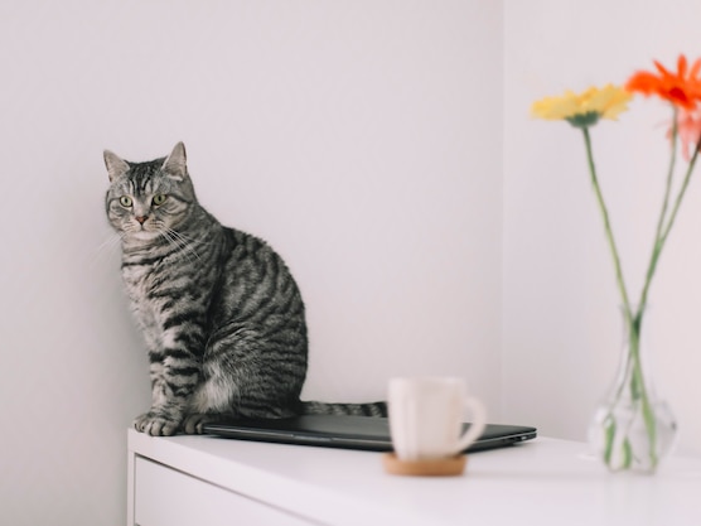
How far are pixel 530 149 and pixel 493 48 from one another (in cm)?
29

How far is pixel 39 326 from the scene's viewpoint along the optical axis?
1.59 m

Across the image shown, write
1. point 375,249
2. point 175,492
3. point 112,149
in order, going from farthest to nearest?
point 375,249
point 112,149
point 175,492

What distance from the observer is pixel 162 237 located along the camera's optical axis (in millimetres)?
1581

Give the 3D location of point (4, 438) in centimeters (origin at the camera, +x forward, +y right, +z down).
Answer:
(155, -61, 31)

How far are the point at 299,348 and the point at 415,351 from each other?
430 mm

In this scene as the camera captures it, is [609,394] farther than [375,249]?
No

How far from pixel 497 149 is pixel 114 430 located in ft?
3.72

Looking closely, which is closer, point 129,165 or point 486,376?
point 129,165

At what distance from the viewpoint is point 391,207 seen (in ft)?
6.57

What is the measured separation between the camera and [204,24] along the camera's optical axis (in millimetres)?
1779

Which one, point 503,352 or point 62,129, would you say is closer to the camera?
point 62,129

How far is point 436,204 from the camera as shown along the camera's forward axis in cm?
207

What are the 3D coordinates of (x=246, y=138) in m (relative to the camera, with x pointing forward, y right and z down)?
(1.82, -0.22, -0.26)

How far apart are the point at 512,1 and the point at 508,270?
0.67m

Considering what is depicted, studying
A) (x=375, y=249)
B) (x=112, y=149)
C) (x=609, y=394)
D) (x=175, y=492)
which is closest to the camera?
(x=609, y=394)

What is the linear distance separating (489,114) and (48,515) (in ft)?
4.42

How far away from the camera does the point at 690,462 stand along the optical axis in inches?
46.7

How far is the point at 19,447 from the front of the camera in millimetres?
1561

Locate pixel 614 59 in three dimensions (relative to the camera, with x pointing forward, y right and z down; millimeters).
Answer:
(1861, 565, -434)

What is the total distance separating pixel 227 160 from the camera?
1.79 metres

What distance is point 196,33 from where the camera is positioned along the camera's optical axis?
1.77 metres

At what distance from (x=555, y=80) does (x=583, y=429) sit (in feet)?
2.60
